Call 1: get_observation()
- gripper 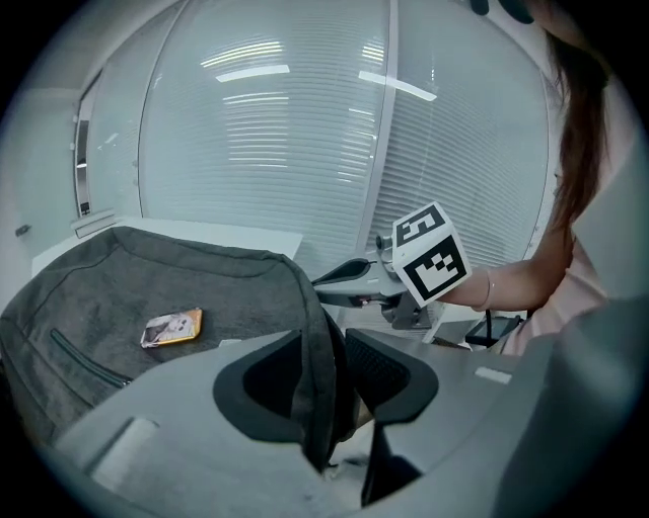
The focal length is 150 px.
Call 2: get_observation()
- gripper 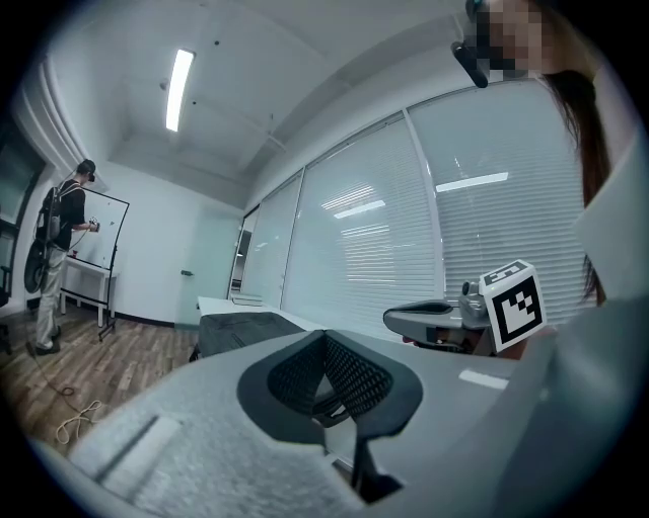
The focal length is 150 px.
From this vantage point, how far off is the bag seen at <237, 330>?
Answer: About 40.2 cm.
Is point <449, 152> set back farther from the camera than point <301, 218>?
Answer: No.
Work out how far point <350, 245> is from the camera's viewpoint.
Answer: About 90.3 cm.
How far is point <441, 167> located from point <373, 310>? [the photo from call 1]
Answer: About 65.5 cm.
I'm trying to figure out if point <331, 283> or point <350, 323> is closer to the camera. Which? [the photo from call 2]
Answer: Point <350, 323>.
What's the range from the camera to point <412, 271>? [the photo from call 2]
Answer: About 62.4 cm.
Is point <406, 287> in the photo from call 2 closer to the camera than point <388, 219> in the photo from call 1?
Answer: No.
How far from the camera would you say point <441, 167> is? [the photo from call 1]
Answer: About 43.3 cm.
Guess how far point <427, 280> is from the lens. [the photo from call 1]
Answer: About 12.3 cm.
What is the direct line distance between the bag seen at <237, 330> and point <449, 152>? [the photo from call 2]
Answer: About 121.3 cm.
